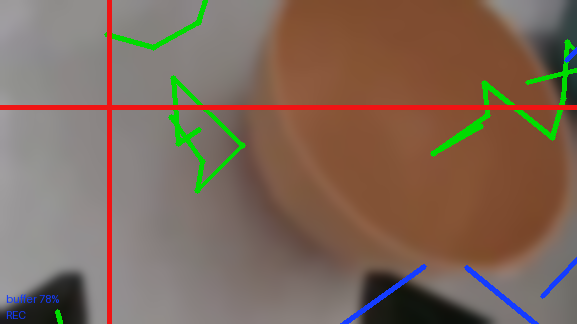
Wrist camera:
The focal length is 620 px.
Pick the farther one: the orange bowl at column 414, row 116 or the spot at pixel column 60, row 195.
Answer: The orange bowl at column 414, row 116.
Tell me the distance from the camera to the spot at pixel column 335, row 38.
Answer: 31.6 centimetres.
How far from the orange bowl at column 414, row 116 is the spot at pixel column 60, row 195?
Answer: 18.1 centimetres.
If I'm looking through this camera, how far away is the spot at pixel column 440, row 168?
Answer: 31.6 centimetres.
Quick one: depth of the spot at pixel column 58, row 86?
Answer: 26.8 centimetres.
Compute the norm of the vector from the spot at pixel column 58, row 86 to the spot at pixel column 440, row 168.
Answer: 18.5 centimetres.
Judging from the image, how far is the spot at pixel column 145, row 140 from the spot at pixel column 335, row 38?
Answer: 10.7 centimetres.
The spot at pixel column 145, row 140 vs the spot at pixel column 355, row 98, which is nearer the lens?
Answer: The spot at pixel column 145, row 140.
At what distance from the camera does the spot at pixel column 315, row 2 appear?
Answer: 29.5 centimetres.
